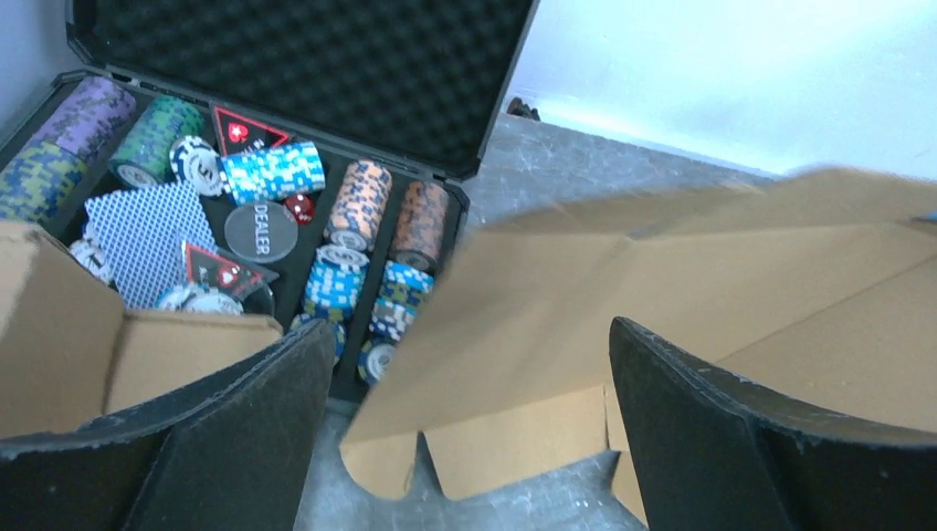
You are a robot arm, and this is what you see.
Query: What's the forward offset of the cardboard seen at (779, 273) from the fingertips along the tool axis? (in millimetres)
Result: Looks like 91 mm.
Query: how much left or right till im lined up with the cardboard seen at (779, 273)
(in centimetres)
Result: Roughly 18.0 cm right for the cardboard seen at (779, 273).
